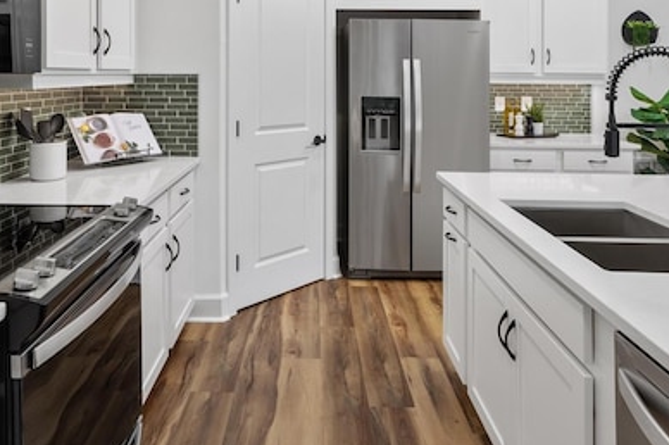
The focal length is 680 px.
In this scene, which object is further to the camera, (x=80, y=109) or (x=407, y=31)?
(x=407, y=31)

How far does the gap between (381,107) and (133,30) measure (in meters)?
1.79

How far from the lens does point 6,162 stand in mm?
2616

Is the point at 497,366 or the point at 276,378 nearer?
the point at 497,366

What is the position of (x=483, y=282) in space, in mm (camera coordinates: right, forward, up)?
(485, 2266, -192)

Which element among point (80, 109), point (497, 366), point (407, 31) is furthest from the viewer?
point (407, 31)

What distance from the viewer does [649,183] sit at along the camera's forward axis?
2.71 metres

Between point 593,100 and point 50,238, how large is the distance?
4627 mm

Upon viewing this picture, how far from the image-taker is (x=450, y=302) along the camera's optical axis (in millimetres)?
2865

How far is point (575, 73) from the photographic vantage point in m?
5.02

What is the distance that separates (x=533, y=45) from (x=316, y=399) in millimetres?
3351

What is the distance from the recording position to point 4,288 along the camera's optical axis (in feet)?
4.03

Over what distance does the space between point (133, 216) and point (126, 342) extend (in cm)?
36

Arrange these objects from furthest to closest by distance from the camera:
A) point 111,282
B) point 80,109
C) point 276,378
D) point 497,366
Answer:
point 80,109 > point 276,378 > point 497,366 > point 111,282

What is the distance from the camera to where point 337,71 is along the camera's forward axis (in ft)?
15.3

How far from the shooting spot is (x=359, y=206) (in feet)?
15.0

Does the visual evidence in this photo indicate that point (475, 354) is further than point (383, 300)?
No

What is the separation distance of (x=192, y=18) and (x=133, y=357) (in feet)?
6.98

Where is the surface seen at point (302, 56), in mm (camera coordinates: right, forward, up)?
(-196, 4037, 1010)

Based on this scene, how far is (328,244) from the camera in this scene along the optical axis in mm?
4424

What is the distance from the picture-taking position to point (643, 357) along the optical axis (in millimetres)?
1126

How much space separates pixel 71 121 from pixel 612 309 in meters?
2.51

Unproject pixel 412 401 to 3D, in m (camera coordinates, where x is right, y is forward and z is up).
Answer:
(0.31, 2.77, -0.71)
